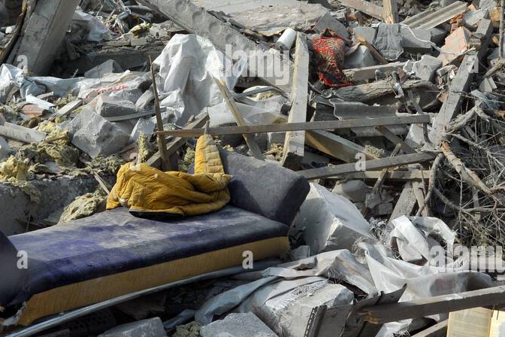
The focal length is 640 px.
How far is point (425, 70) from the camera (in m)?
6.57
